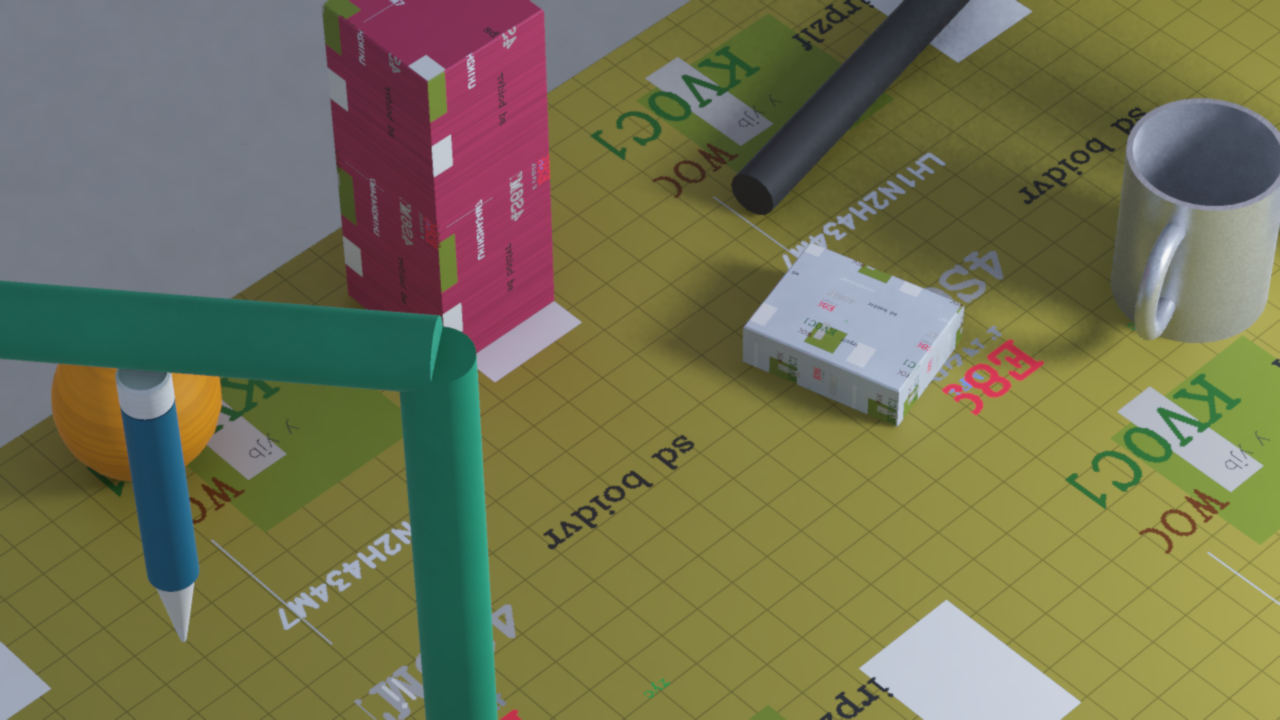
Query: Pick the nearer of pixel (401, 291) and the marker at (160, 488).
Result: the marker at (160, 488)
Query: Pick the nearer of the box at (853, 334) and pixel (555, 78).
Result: the box at (853, 334)
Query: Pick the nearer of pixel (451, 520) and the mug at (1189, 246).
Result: pixel (451, 520)
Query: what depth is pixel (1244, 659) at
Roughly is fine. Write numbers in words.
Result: one hundred sixty-eight centimetres
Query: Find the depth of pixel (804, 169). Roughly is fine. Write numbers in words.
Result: one hundred eighty-eight centimetres
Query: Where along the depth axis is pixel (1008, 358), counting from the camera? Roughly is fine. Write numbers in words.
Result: one hundred eighty-one centimetres
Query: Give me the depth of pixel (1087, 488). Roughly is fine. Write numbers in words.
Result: one hundred seventy-five centimetres
